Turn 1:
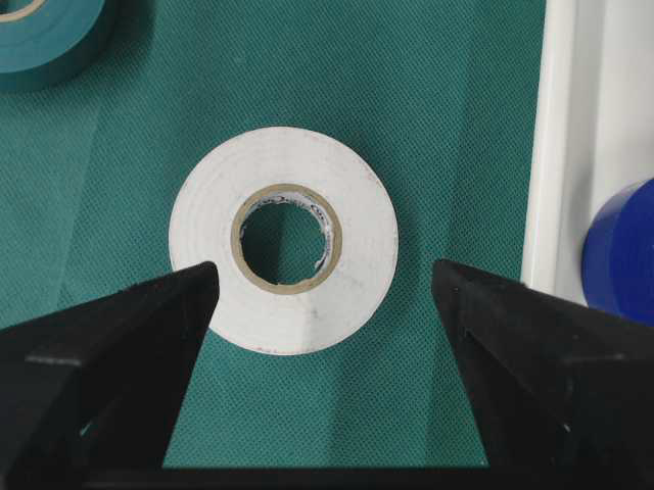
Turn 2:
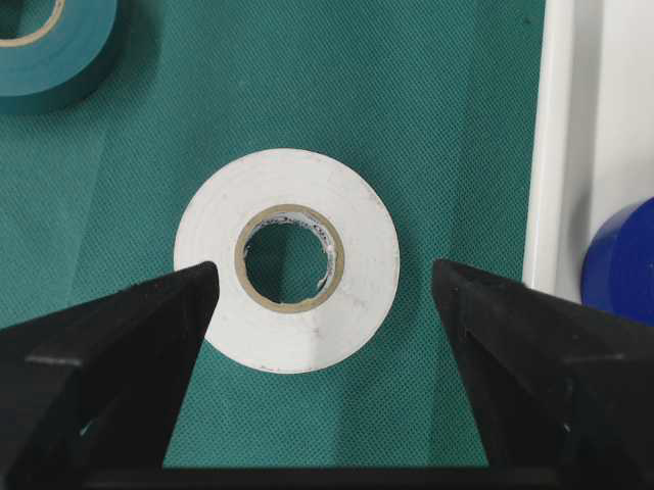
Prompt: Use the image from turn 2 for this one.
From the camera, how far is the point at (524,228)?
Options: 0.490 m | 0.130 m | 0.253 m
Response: 0.253 m

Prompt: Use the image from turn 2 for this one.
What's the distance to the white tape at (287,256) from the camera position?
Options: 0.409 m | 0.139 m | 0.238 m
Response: 0.238 m

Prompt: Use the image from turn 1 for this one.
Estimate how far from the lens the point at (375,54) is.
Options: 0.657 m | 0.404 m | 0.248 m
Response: 0.248 m

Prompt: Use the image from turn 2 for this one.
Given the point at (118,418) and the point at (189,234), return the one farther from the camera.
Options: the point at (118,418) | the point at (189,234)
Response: the point at (189,234)

